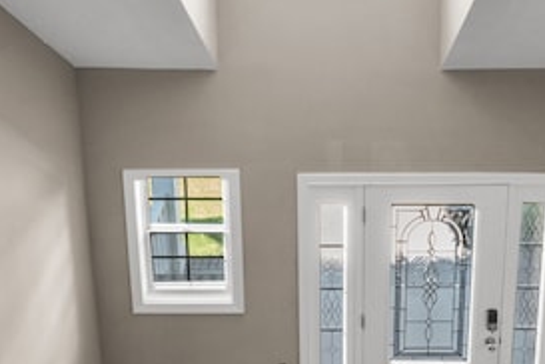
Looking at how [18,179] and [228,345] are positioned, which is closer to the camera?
[18,179]

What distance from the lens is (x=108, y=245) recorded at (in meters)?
5.59

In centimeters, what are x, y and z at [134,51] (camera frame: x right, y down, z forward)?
(-74, -71, 472)

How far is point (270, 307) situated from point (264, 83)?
150 centimetres

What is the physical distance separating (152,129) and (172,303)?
46.3 inches

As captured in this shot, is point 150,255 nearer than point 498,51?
No

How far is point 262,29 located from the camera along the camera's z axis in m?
4.95

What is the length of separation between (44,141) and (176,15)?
112cm

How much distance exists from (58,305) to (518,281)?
2.83 m

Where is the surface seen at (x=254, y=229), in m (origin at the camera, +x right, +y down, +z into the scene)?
(-0.11, 0.28, 5.51)

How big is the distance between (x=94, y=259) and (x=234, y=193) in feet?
3.25

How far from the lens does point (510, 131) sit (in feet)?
17.0

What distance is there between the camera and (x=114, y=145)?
5.33 metres

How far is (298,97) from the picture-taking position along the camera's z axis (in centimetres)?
513

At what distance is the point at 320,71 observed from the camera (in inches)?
199

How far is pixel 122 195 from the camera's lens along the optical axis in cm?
545

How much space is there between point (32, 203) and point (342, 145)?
180cm

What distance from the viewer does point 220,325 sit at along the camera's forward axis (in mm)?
5784

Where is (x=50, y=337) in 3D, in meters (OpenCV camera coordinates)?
(-1.19, 0.82, 4.93)

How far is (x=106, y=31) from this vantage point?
14.2 feet
